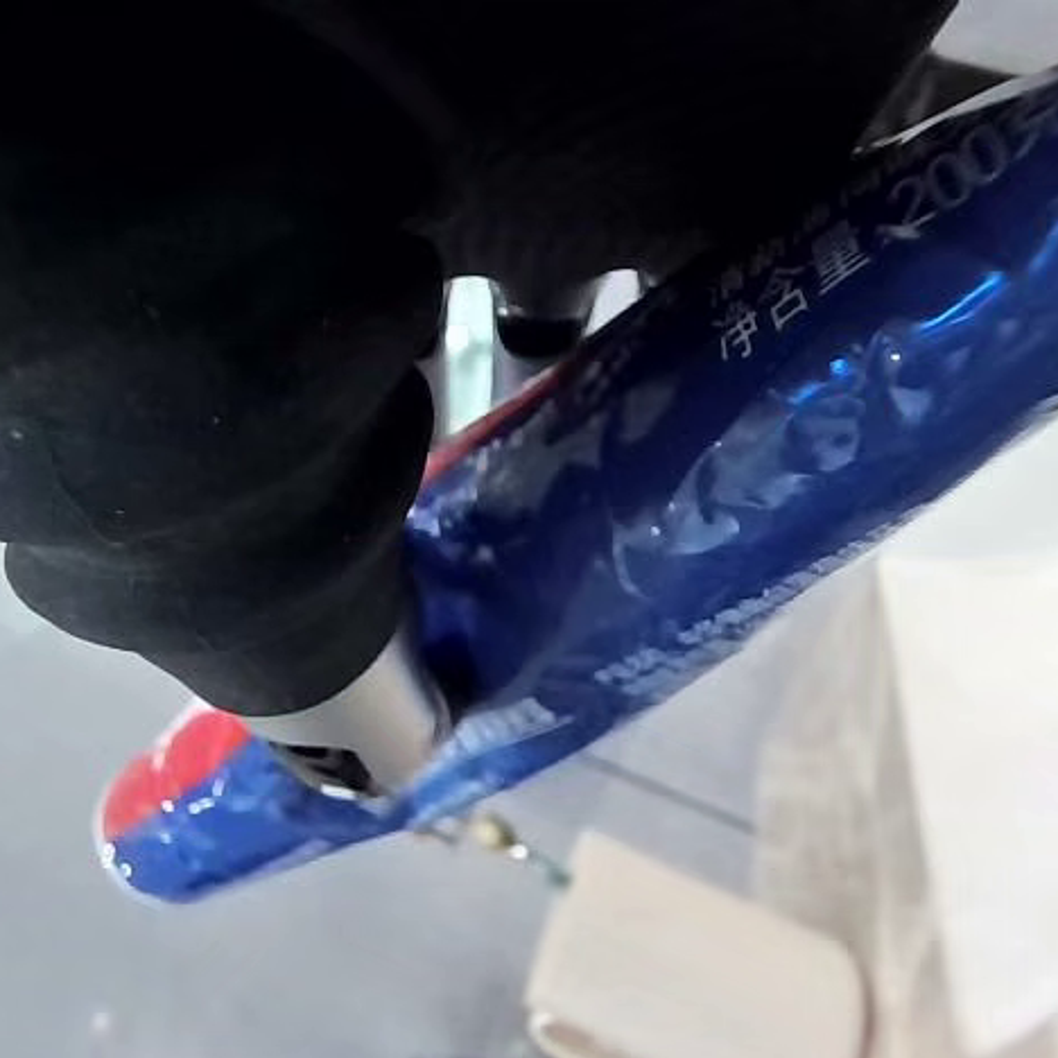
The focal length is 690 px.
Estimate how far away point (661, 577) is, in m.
0.086
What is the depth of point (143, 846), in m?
0.136
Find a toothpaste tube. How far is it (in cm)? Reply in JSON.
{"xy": [799, 389], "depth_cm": 7.3}
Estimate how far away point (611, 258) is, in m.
0.083
